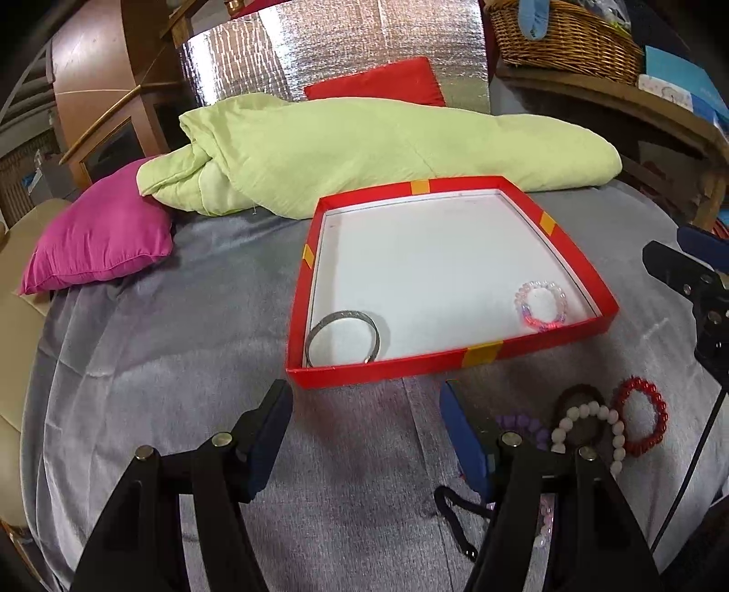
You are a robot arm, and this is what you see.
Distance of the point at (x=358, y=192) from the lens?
Approximately 359 millimetres.
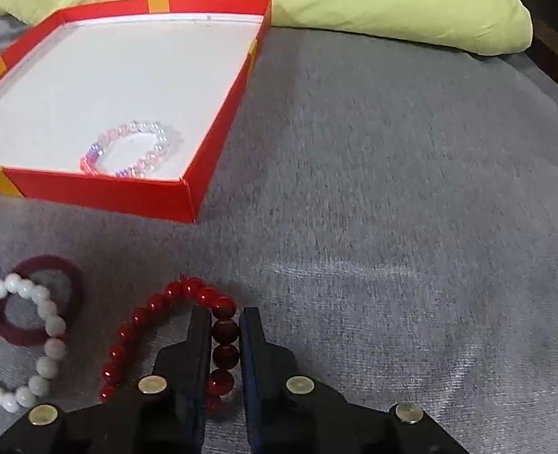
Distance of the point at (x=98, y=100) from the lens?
Approximately 233 millimetres.
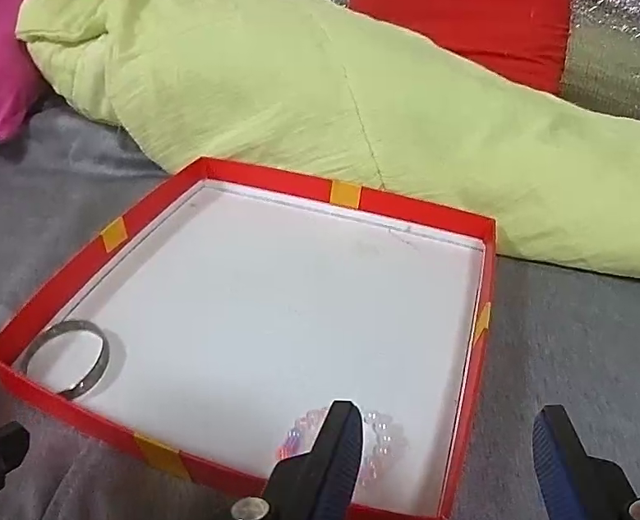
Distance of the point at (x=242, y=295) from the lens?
Approximately 333 millimetres.
